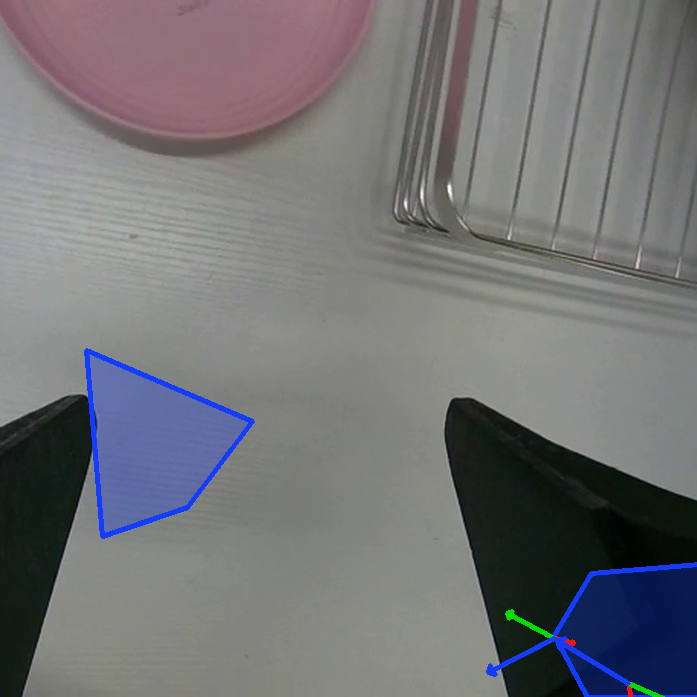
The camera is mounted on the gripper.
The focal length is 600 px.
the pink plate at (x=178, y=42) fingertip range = 24 centimetres.
